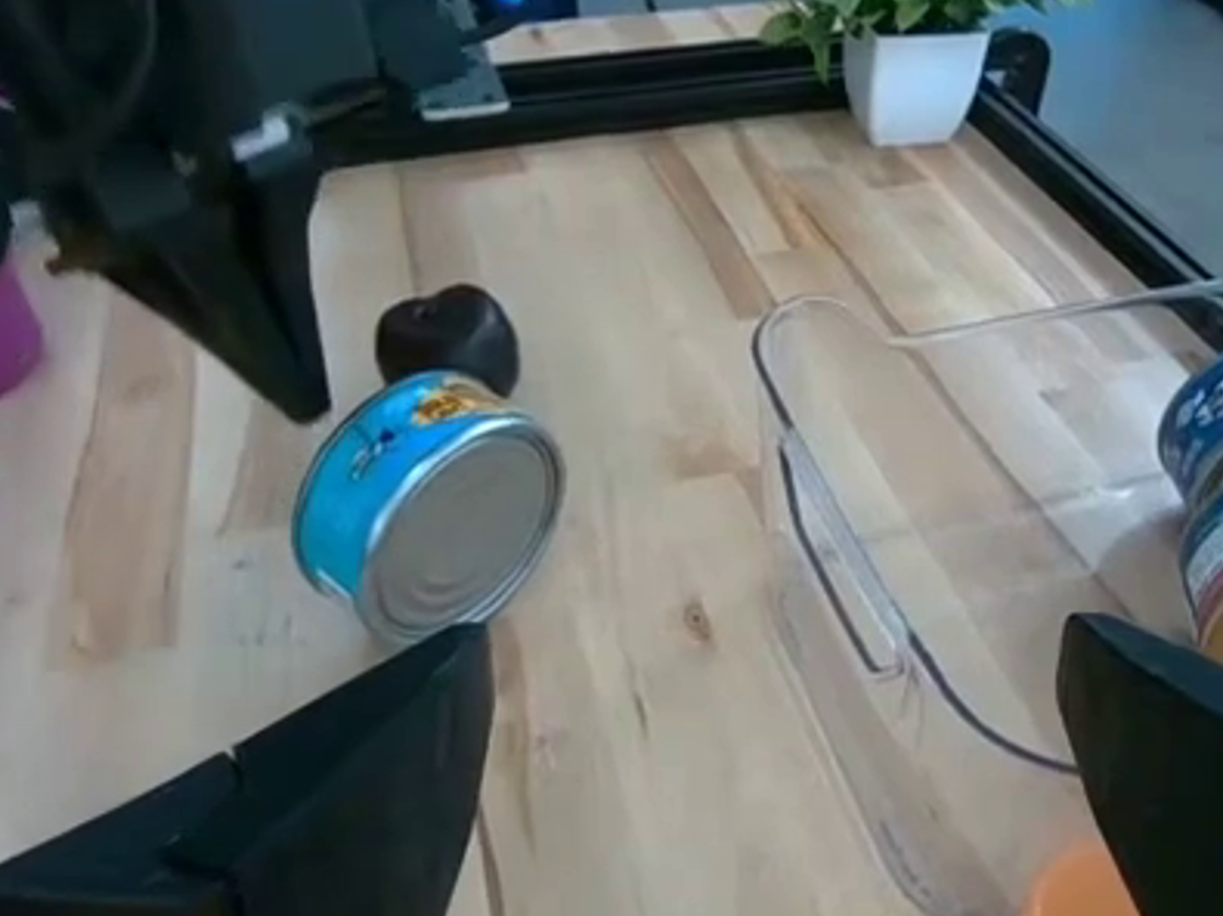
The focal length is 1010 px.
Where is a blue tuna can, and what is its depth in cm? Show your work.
Position in the image: (431, 499)
Edge pixels: (354, 605), (508, 403)
Span in the image = sqrt((508 - 354)^2 + (605 - 403)^2) = 254 px
True span: about 7.4 cm
Distance from the camera = focal length * true span / span in the image = 1010 * 7.4 / 254 = 29.4 cm
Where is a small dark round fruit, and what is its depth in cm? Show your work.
Position in the image: (444, 335)
Edge pixels: (379, 328), (515, 343)
Span in the image = sqrt((515 - 379)^2 + (343 - 328)^2) = 137 px
True span: about 5.2 cm
Distance from the camera = focal length * true span / span in the image = 1010 * 5.2 / 137 = 38.3 cm
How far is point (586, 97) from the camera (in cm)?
60.6
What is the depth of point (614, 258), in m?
0.511
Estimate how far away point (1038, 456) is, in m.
0.413
